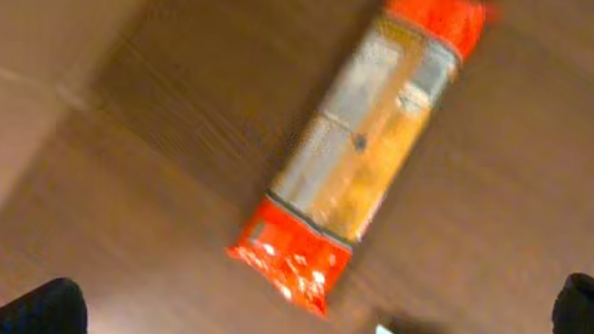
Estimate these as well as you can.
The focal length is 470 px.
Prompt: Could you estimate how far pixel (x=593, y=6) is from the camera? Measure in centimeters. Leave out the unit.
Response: 38.1

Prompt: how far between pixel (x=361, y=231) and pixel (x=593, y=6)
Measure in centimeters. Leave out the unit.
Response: 28.4

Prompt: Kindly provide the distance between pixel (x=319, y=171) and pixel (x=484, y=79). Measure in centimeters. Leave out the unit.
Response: 16.8

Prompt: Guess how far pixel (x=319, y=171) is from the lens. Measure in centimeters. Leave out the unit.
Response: 38.2

